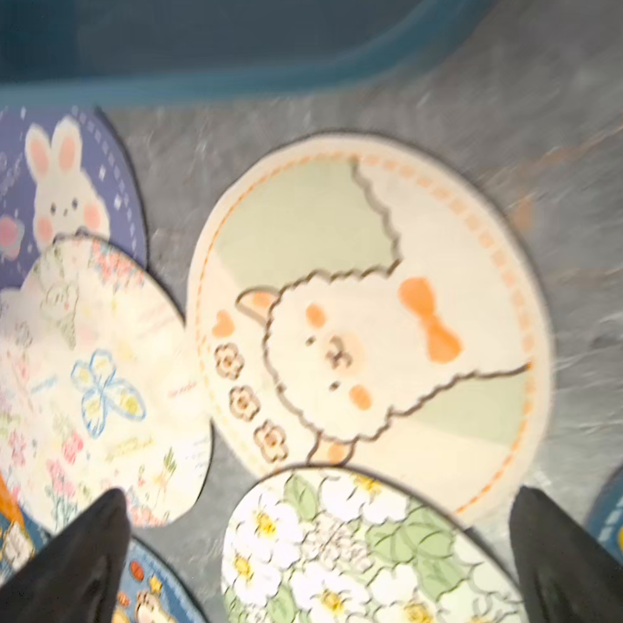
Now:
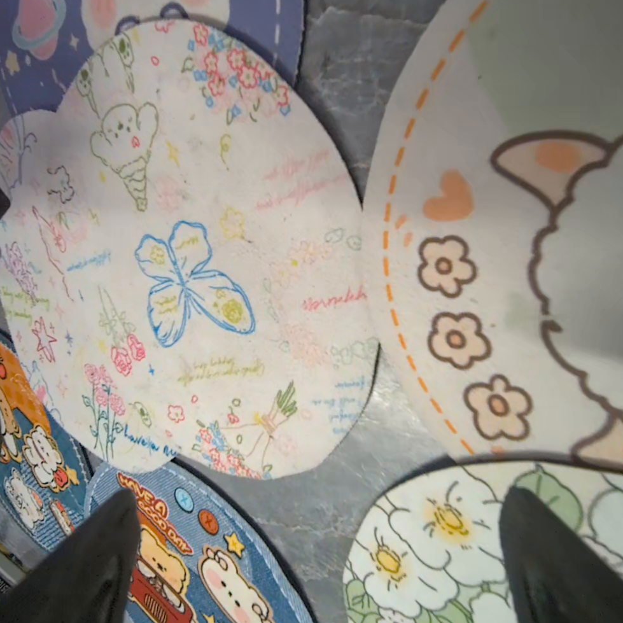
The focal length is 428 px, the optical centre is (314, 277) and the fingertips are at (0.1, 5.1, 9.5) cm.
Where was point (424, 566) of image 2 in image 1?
[261, 563]
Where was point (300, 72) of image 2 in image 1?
[148, 262]
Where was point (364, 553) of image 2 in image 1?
[229, 564]
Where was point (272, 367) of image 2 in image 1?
[158, 439]
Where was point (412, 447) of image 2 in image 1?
[240, 478]
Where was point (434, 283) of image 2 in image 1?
[225, 372]
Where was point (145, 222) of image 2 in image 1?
[75, 354]
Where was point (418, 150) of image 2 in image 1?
[205, 301]
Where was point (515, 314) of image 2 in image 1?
[264, 383]
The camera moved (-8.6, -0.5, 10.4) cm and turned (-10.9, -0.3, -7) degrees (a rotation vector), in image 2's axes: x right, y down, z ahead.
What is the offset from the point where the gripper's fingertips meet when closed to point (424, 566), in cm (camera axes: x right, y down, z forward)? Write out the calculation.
Match in image 1: (261, 563)
Lens distortion: small
Without the rotation = (261, 563) rotated by (10.9, 0.3, 7) degrees = (242, 450)
Disparity in x = 242 - 424 = -182 px
Pixels from centre = 242 - 314 = -72 px
Depth = (focal length × move right - pixels from centre × move ahead) / disparity = (428 × (-8.6) - (-72) × 10.4) / (-182) = (-3680.8 - (-748.8)) / (-182) = -2932 / (-182) = 16.1 cm
Right of the camera ≈ 4.1 cm
Down from the camera ≈ 10.2 cm
Offset = (right, down, depth) - fingertips = (4.1, 10.2, 16.1) - (0.1, 5.1, 9.5) = (4.0, 5.1, 6.6) cm
Between the fingers? no
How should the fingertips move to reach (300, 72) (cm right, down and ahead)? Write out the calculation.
Match in image 1: (148, 262)
Lens distortion: small
Without the rotation = (148, 262) rotated by (10.9, 0.3, 7) degrees = (154, 158)
Disparity in x = 154 - 300 = -146 px
Pixels from centre = 154 - 314 = -160 px
Depth = (focal length × move right - pixels from centre × move ahead) / disparity = (428 × (-8.6) - (-160) × 10.4) / (-146) = (-3680.8 - (-1664)) / (-146) = -2016.8 / (-146) = 13.8 cm
Right of the camera ≈ -0.5 cm
Down from the camera ≈ -6.1 cm
Offset = (right, down, depth) - fingertips = (-0.5, -6.1, 13.8) - (0.1, 5.1, 9.5) = (-0.6, -11.2, 4.3) cm
Between the fingers? no
